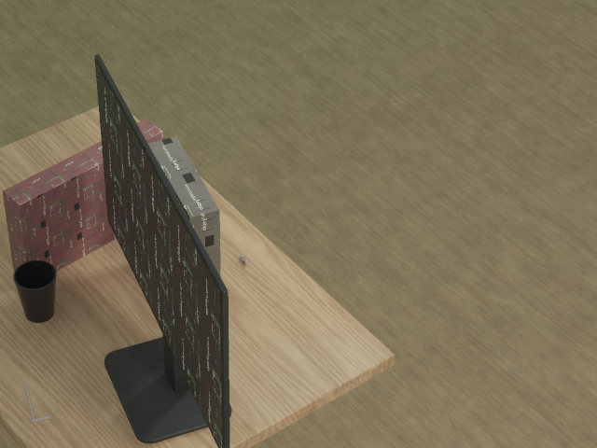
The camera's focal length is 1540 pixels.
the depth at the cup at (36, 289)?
2.69 meters

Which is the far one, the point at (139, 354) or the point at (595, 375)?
The point at (595, 375)

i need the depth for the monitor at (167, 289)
2.44 meters

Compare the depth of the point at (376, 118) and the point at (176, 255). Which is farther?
The point at (376, 118)

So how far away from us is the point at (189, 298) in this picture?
2.31 meters

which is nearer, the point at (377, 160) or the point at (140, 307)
The point at (140, 307)

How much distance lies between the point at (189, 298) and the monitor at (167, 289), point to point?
0.14 meters

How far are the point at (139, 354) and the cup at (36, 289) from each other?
0.21 meters

